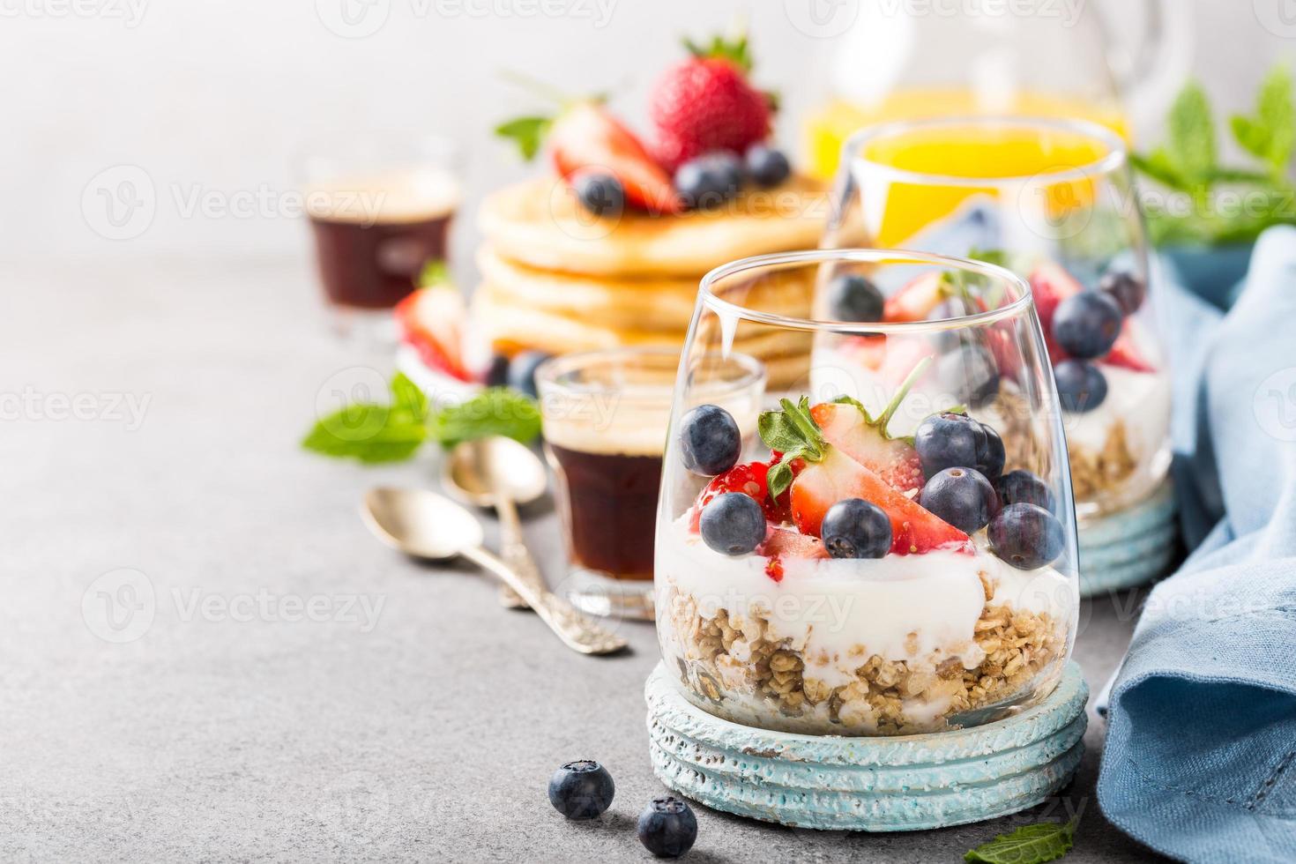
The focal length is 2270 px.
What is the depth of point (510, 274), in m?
0.766
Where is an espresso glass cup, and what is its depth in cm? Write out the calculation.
Pixel: (621, 460)
Edges: (582, 607), (652, 348)
Apparent size = √((652 − 582)² + (607 − 348)²) = 268 px
Real size ≈ 7.3 cm
Depth = focal length × real size ÷ apparent size = 2270 × 7.3 ÷ 268 = 61.8 cm
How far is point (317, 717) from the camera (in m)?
0.554
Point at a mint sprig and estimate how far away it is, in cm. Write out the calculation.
Pixel: (419, 424)
Edges: (302, 439), (538, 411)
Apparent size = √((538 − 302)² + (439 − 411)²) = 238 px
Real size ≈ 7.5 cm
Depth = focal length × real size ÷ apparent size = 2270 × 7.5 ÷ 238 = 71.5 cm
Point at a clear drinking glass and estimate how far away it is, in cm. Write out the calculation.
Pixel: (868, 507)
Edges: (837, 732), (904, 254)
Apparent size = √((904 − 837)² + (732 − 254)²) = 483 px
Real size ≈ 10.4 cm
Depth = focal length × real size ÷ apparent size = 2270 × 10.4 ÷ 483 = 48.9 cm
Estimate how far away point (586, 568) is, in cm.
62.6
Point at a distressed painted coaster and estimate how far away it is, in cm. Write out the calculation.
Pixel: (866, 764)
Edges: (652, 761), (1076, 764)
Apparent size = √((1076 − 652)² + (764 − 761)²) = 424 px
Real size ≈ 9.2 cm
Depth = focal length × real size ÷ apparent size = 2270 × 9.2 ÷ 424 = 49.3 cm
